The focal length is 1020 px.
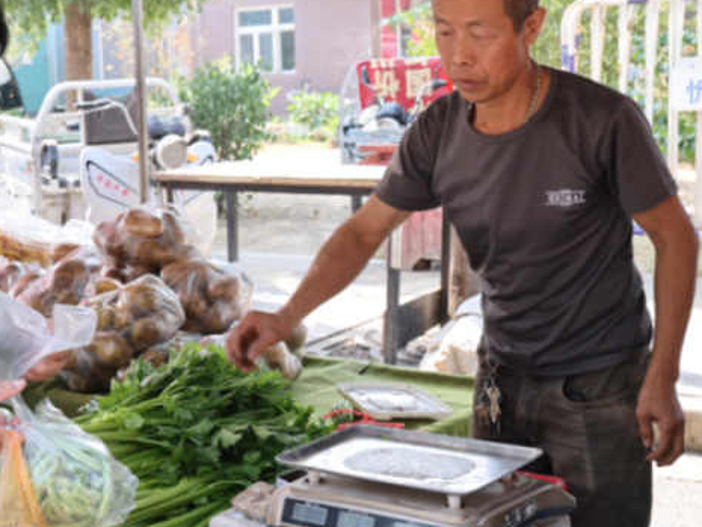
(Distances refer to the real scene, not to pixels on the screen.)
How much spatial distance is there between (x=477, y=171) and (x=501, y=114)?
0.51 ft

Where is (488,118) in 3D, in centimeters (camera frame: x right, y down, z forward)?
(35, -37, 262)

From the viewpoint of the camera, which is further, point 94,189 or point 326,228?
point 326,228

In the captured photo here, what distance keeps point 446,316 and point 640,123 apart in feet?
12.5

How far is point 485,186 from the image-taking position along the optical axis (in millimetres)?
2564

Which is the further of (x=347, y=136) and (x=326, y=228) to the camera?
(x=326, y=228)

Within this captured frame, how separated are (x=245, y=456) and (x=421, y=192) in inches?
34.1

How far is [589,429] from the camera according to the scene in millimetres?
2570

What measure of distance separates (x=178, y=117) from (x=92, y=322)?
9.12 metres

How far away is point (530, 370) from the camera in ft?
8.65

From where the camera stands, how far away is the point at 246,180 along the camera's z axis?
5559 millimetres

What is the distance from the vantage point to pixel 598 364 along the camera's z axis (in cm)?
257

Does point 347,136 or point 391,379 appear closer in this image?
point 391,379

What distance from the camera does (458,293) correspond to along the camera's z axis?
614cm

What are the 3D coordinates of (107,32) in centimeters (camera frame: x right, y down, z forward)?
(-596, -568, 2437)

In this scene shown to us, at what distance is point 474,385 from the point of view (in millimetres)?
3018

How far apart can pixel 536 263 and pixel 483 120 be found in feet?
1.28

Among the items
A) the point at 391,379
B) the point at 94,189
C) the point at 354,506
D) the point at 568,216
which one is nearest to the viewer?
the point at 354,506

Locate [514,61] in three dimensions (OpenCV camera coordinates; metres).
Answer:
(0.39, -0.49, 2.50)

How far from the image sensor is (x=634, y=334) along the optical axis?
2596mm

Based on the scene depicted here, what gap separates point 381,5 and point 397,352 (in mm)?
21655

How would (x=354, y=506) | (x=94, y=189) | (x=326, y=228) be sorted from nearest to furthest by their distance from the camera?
(x=354, y=506), (x=94, y=189), (x=326, y=228)

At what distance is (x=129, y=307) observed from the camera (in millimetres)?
3252
